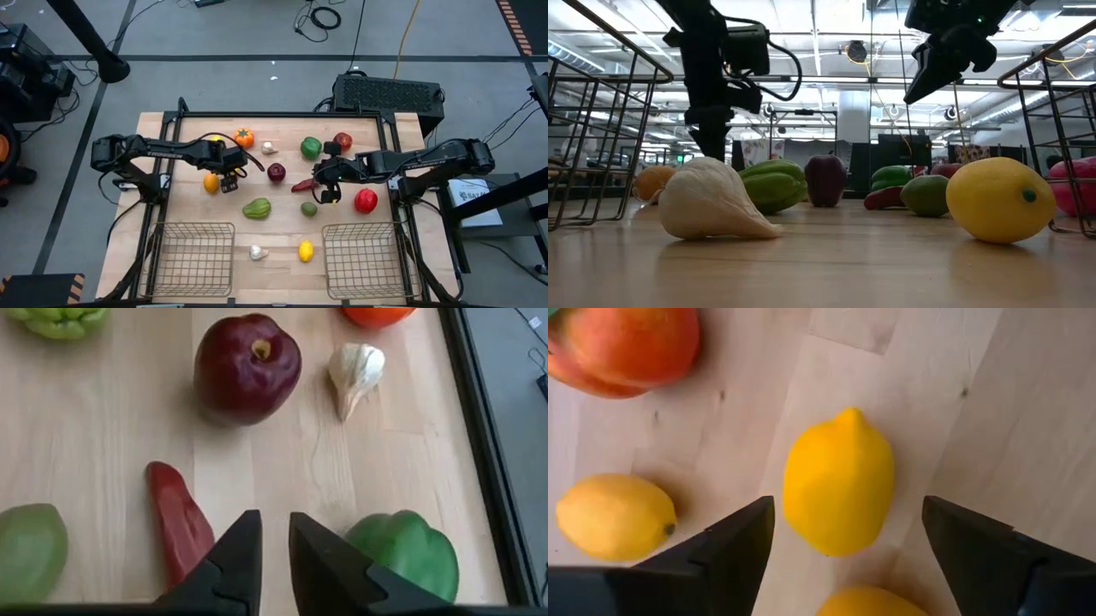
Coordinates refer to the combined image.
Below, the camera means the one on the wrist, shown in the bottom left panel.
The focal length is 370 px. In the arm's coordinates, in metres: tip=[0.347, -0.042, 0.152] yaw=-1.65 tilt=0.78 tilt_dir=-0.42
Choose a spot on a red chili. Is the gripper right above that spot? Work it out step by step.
Red chili: at (179, 524)
Spot straight below the gripper: (185, 569)
Error right in the picture: about -0.010 m
Error up in the picture: about 0.025 m
Picture right, in the arm's axes = (cos(yaw), sin(yaw)) = (cos(-1.65), sin(-1.65)) = (-0.079, -0.997)
Picture up, in the arm's axes = (-sin(yaw), cos(yaw)) = (0.997, -0.079)
Move = error right * picture right + error up * picture up = -0.010 * (-0.079, -0.997) + 0.025 * (0.997, -0.079) = (0.026, 0.008) m
New position = tip + move = (0.347, -0.042) + (0.026, 0.008) = (0.373, -0.034) m
Length of the move = sqrt(0.026^2 + 0.008^2) = 0.027 m
Lined up (within 0.02 m)? 0.027 >= 0.02, so no
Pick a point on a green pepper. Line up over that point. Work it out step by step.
Green pepper: at (404, 553)
Spot straight below the gripper: (185, 569)
Error right in the picture: about 0.131 m
Error up in the picture: about 0.008 m
Picture right, in the arm's axes = (cos(yaw), sin(yaw)) = (cos(-1.65), sin(-1.65)) = (-0.079, -0.997)
Picture up, in the arm's axes = (-sin(yaw), cos(yaw)) = (0.997, -0.079)
Move = error right * picture right + error up * picture up = 0.131 * (-0.079, -0.997) + 0.008 * (0.997, -0.079) = (-0.002, -0.131) m
New position = tip + move = (0.347, -0.042) + (-0.002, -0.131) = (0.345, -0.173) m
Length of the move = sqrt((-0.002)^2 + (-0.131)^2) = 0.131 m
Lined up already (within 0.02 m)? 0.131 >= 0.02, so no
